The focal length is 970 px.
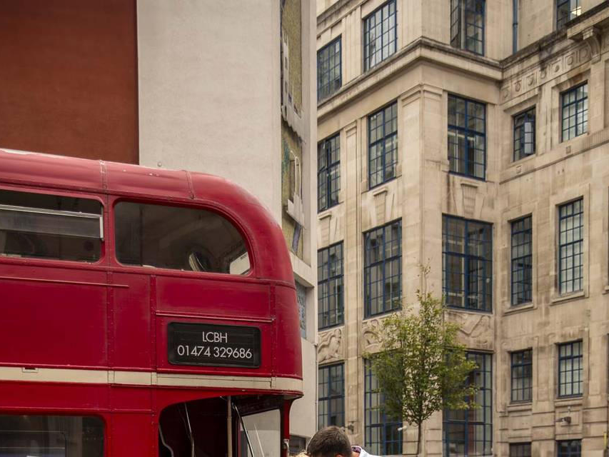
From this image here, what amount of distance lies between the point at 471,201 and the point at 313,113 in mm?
17538

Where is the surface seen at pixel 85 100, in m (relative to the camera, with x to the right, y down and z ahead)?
(-3.76, -2.20, 16.75)

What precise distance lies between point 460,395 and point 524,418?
20.9 feet

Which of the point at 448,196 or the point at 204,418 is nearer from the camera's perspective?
the point at 204,418

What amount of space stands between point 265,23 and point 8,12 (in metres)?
4.73

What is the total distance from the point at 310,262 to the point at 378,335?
51.3 ft

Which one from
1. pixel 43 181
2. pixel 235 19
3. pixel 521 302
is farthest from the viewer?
pixel 521 302

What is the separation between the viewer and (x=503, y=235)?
39187 mm

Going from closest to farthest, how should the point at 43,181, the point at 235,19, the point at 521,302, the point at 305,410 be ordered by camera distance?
the point at 43,181
the point at 235,19
the point at 305,410
the point at 521,302

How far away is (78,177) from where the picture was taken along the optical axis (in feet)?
27.4

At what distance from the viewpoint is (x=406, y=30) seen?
3976cm

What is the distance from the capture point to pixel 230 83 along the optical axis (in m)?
18.1

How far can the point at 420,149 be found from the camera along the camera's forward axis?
125ft

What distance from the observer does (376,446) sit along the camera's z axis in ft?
128

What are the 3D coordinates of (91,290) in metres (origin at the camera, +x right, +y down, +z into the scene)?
(-1.75, 0.51, 8.01)

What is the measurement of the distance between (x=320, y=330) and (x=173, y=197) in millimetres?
35899

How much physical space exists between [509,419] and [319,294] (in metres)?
11.3

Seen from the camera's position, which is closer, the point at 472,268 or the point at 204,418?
the point at 204,418

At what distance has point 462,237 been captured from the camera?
38.9 meters

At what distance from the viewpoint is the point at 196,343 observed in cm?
830

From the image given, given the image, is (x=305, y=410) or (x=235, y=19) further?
(x=305, y=410)

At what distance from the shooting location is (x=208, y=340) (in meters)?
8.34

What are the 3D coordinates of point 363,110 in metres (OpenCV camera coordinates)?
(2.56, -5.16, 42.47)
